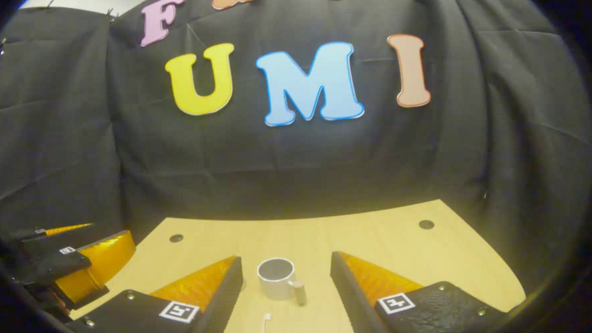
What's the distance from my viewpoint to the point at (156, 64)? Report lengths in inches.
28
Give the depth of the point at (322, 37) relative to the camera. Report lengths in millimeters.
666
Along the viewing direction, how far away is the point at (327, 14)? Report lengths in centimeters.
63
